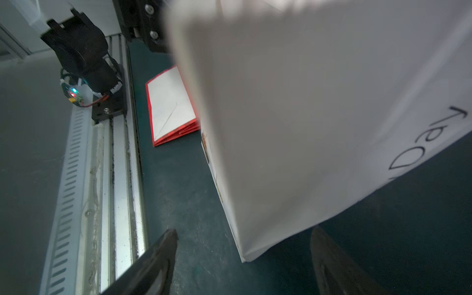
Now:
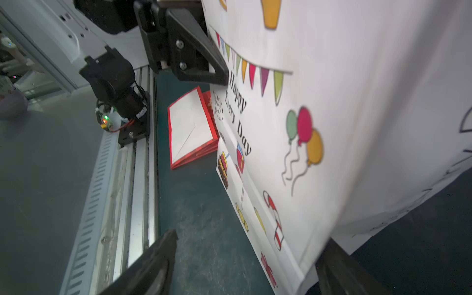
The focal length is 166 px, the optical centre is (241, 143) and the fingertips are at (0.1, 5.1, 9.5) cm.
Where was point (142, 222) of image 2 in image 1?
[127, 196]
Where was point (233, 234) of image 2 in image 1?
[216, 203]
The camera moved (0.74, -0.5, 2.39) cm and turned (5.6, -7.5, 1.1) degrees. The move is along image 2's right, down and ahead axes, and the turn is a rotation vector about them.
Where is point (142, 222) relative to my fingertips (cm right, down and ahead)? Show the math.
Match in image 1: (127, 196)
Lens distortion: small
With the camera's turn undone = (127, 196) rotated by (-5.6, 7.5, -1.1) degrees = (154, 212)
Parallax in x = 154 - 142 = 12 px
Pixels from centre = 154 - 241 = -87 px
Depth = (focal length * move right - pixels from centre * move ahead) / parallax = (166 * 0.74 - (-87) * 2.39) / 12 = (122.84 - (-207.93)) / 12 = 330.77 / 12 = 27.6 cm
Right of the camera ~ -16.5 cm
Down from the camera ~ 12.2 cm
Offset = (right, down, depth) - fingertips = (-16.5, 12.2, 27.6) - (0.1, 5.1, 9.5) = (-16.6, 7.1, 18.1) cm
If I closed now, would that point be between the fingertips? no
